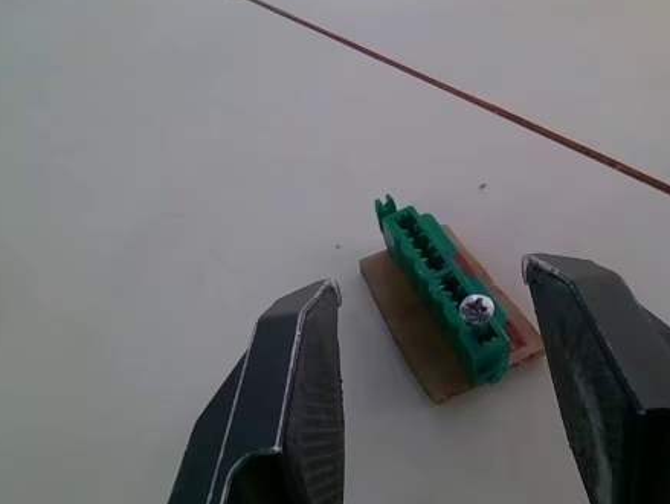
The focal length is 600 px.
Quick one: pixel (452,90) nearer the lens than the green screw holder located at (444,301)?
No
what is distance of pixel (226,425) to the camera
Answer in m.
Around 0.067 metres.
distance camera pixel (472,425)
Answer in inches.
4.5 inches from the camera.
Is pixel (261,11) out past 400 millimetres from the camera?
No
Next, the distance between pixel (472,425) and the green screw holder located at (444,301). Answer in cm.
About 2.5 centimetres apart.
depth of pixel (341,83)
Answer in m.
Its depth is about 0.191 metres.
